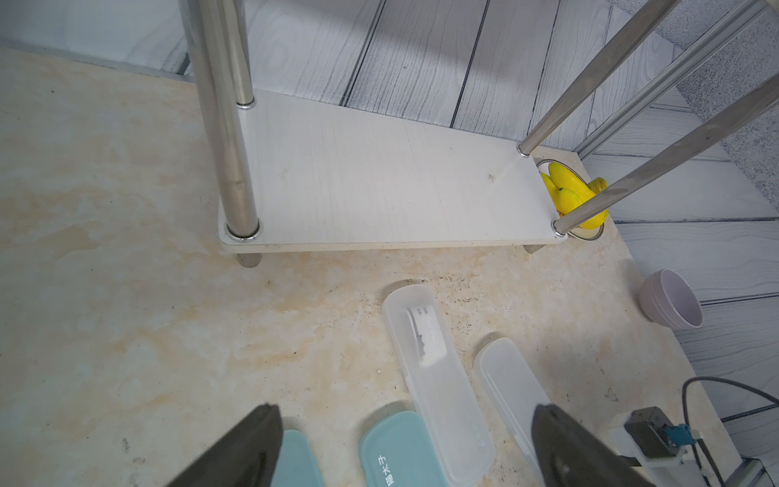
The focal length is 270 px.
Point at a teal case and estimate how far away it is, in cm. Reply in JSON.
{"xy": [399, 459], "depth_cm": 27.3}
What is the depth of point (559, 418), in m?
0.084
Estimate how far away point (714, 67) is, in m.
0.547
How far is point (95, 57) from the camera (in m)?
0.330
